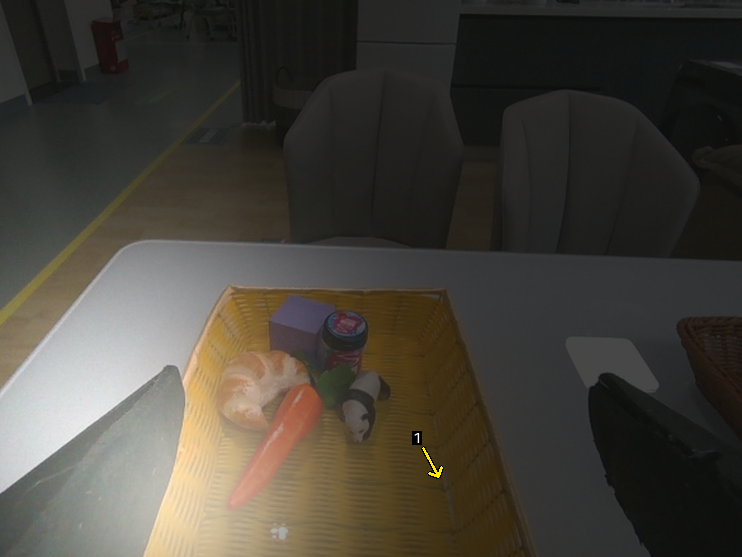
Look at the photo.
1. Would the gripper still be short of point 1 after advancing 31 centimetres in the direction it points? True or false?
False.
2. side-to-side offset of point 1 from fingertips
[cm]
8.7 centimetres right.
